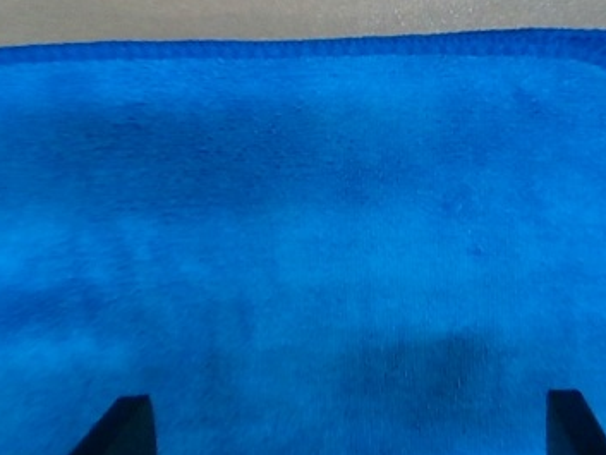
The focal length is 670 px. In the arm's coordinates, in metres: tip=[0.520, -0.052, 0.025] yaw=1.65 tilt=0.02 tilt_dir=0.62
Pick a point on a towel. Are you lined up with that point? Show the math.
Towel: at (342, 284)
Spot straight below the gripper: (355, 364)
Offset right in the image ≈ -0.003 m
Offset up in the image ≈ 0.023 m
Image right, in the arm's axes = (cos(yaw), sin(yaw)) = (cos(1.65), sin(1.65)) = (-0.079, 0.997)
Image up, in the arm's axes = (-sin(yaw), cos(yaw)) = (-0.997, -0.079)
Move = offset right · image right + offset up · image up = -0.003 · (-0.079, 0.997) + 0.023 · (-0.997, -0.079) = (-0.023, -0.005) m
Target = tip + move = (0.520, -0.052) + (-0.023, -0.005) = (0.497, -0.057) m
Distance to move = √((-0.023)² + (-0.005)²) = 0.024 m
Lined up (within 0.02 m)? 0.024 ≥ 0.02, so no
